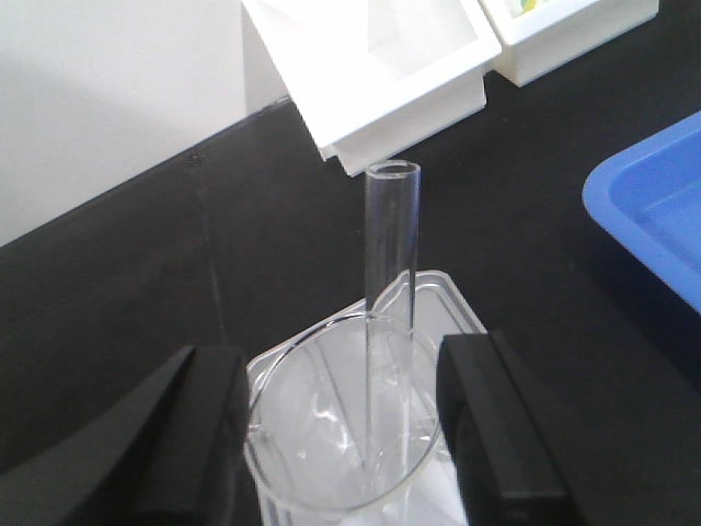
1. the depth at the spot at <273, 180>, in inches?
Roughly 19.7 in
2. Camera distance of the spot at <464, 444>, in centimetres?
Roughly 9.0 cm
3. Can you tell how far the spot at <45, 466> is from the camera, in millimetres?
Roughly 72 mm
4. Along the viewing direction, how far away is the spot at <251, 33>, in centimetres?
Roughly 56.8 cm
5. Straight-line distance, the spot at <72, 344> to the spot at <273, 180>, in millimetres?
Roughly 218 mm
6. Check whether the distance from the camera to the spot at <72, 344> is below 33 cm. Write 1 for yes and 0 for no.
0
